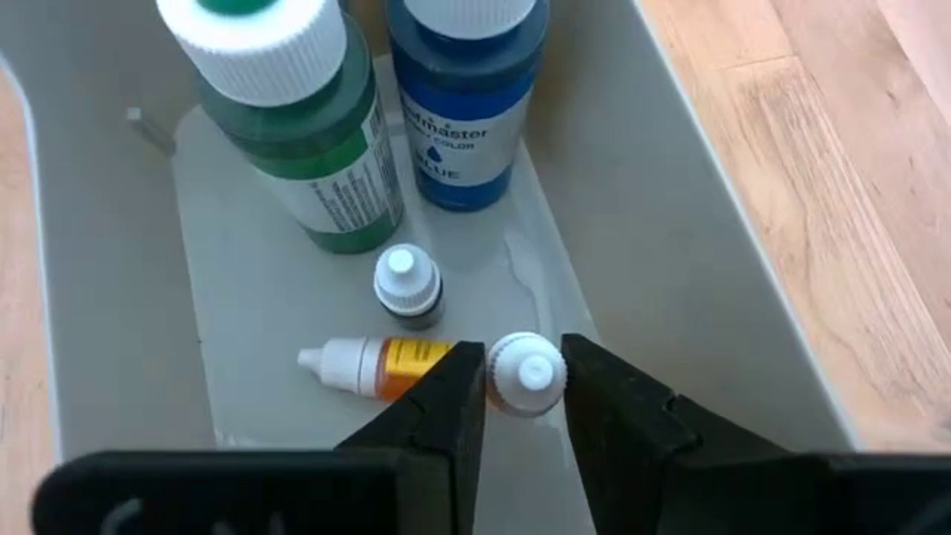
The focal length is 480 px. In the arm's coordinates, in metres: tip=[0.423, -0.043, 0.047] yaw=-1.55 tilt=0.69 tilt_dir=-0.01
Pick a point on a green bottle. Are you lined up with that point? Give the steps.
Green bottle: pixel (294, 119)
Where the gripper would land if lowered vertically: (524, 351)
Offset right in the image ≈ -0.045 m
Offset up in the image ≈ 0.037 m
Image right, in the arm's axes = (cos(yaw), sin(yaw)) = (cos(-1.55), sin(-1.55)) = (0.021, -1.000)
Image up, in the arm's axes = (-sin(yaw), cos(yaw)) = (1.000, 0.021)
Move = offset right · image right + offset up · image up = -0.045 · (0.021, -1.000) + 0.037 · (1.000, 0.021) = (0.036, 0.046) m
New position = tip + move = (0.423, -0.043) + (0.036, 0.046) = (0.459, 0.003) m
Length of the move = √(0.036² + 0.046²) = 0.058 m
Lined up (within 0.02 m)? 0.058 ≥ 0.02, so no
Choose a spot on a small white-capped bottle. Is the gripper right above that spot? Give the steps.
Small white-capped bottle: pixel (525, 372)
Where the gripper would land if lowered vertically: (524, 351)
Offset right in the image ≈ -0.001 m
Offset up in the image ≈ -0.006 m
Image right, in the arm's axes = (cos(yaw), sin(yaw)) = (cos(-1.55), sin(-1.55)) = (0.021, -1.000)
Image up, in the arm's axes = (-sin(yaw), cos(yaw)) = (1.000, 0.021)
Move = offset right · image right + offset up · image up = -0.001 · (0.021, -1.000) + (-0.006) · (1.000, 0.021) = (-0.006, 0.001) m
New position = tip + move = (0.423, -0.043) + (-0.006, 0.001) = (0.417, -0.042) m
Length of the move = √((-0.006)² + 0.001²) = 0.006 m
Lined up (within 0.02 m)? 0.006 < 0.02, so yes
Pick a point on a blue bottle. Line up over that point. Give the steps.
Blue bottle: pixel (464, 89)
Where the gripper would land if lowered vertically: (524, 351)
Offset right in the image ≈ -0.014 m
Offset up in the image ≈ 0.050 m
Image right, in the arm's axes = (cos(yaw), sin(yaw)) = (cos(-1.55), sin(-1.55)) = (0.021, -1.000)
Image up, in the arm's axes = (-sin(yaw), cos(yaw)) = (1.000, 0.021)
Move = offset right · image right + offset up · image up = -0.014 · (0.021, -1.000) + 0.050 · (1.000, 0.021) = (0.050, 0.015) m
New position = tip + move = (0.423, -0.043) + (0.050, 0.015) = (0.473, -0.028) m
Length of the move = √(0.050² + 0.015²) = 0.052 m
Lined up to begin with (within 0.02 m)? 0.052 ≥ 0.02, so no
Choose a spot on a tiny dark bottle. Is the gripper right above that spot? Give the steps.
Tiny dark bottle: pixel (406, 283)
Where the gripper would land if lowered vertically: (524, 351)
Offset right in the image ≈ -0.028 m
Offset up in the image ≈ 0.018 m
Image right, in the arm's axes = (cos(yaw), sin(yaw)) = (cos(-1.55), sin(-1.55)) = (0.021, -1.000)
Image up, in the arm's axes = (-sin(yaw), cos(yaw)) = (1.000, 0.021)
Move = offset right · image right + offset up · image up = -0.028 · (0.021, -1.000) + 0.018 · (1.000, 0.021) = (0.017, 0.028) m
New position = tip + move = (0.423, -0.043) + (0.017, 0.028) = (0.440, -0.015) m
Length of the move = √(0.017² + 0.028²) = 0.033 m
Lined up (within 0.02 m)? 0.033 ≥ 0.02, so no
